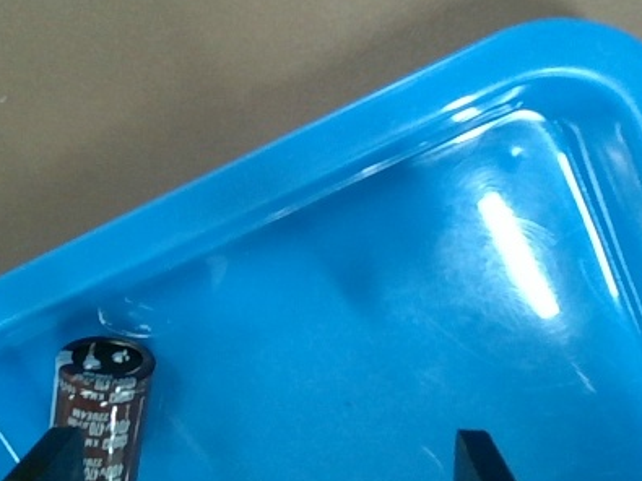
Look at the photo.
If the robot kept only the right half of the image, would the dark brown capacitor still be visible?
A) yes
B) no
B
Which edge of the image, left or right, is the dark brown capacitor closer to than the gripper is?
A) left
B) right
A
